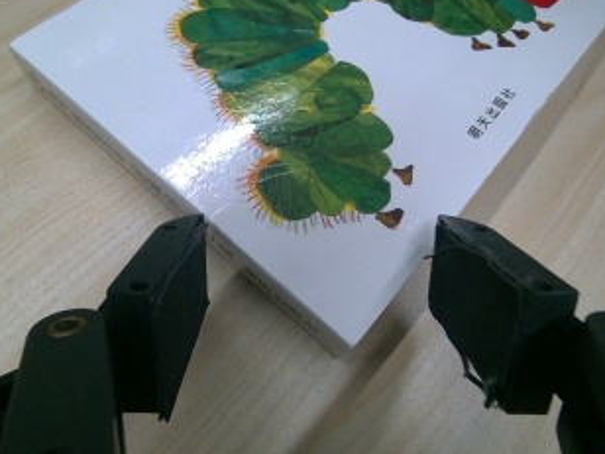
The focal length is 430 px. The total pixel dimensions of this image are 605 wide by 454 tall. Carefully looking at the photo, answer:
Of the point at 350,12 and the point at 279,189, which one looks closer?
the point at 279,189

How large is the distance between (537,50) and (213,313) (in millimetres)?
127

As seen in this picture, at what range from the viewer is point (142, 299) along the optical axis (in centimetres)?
6.3

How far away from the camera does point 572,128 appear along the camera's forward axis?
0.511ft

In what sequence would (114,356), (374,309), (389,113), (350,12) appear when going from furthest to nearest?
(350,12), (389,113), (374,309), (114,356)

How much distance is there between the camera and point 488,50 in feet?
0.432

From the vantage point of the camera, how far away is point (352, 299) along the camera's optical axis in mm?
89

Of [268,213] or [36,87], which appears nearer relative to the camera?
[268,213]

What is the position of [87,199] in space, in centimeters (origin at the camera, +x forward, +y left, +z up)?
(12.0, 6.2, 0.8)

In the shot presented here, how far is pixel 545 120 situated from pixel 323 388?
124 millimetres

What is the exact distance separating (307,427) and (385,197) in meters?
0.058

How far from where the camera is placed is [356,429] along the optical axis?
10.4 cm

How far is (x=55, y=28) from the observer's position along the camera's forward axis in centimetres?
11.1

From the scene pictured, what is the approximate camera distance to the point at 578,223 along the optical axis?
0.455ft

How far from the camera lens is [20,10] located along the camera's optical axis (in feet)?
0.482

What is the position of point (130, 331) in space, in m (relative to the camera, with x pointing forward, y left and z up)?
(0.065, 0.027, -0.016)

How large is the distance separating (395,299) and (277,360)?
3.6cm

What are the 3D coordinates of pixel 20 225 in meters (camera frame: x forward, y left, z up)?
(0.114, 0.078, 0.001)

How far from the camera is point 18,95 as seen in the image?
0.132m

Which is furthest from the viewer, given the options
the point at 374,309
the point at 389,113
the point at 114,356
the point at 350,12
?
the point at 350,12

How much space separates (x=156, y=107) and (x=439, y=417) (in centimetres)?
10.3

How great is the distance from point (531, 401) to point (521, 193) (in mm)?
85

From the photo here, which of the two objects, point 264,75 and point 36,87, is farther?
point 36,87
